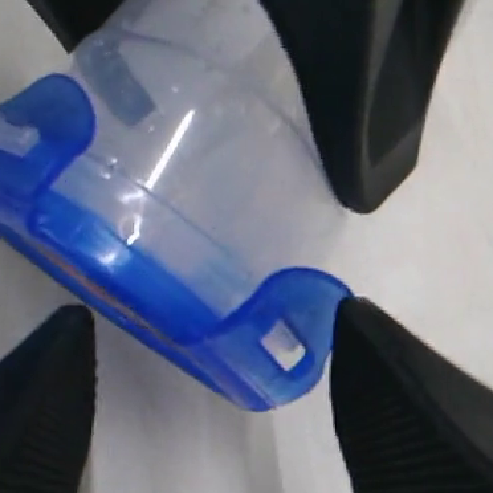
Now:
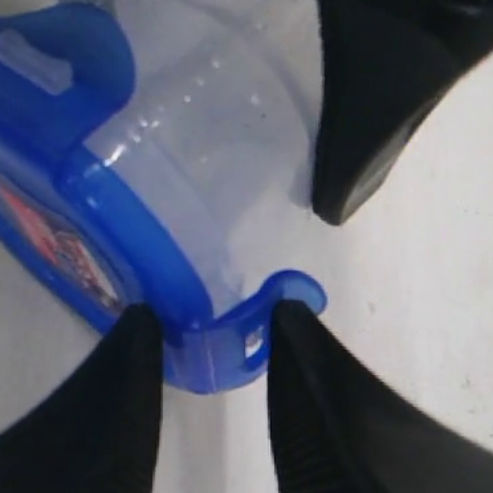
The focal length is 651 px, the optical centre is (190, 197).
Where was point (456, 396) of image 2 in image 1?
hidden
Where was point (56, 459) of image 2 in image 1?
on the gripper
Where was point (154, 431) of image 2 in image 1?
on the gripper
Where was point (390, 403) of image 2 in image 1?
on the gripper
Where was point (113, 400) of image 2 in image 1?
on the gripper
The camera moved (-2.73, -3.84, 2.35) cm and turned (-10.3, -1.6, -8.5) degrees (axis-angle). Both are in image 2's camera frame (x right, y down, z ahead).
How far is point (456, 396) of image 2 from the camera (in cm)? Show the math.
Same point in image 1: hidden, so can't triangulate
Depth ~ 19.3 cm
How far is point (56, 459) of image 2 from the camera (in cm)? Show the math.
Same point in image 1: it moves with the camera, so can't triangulate
Depth ~ 6.7 cm
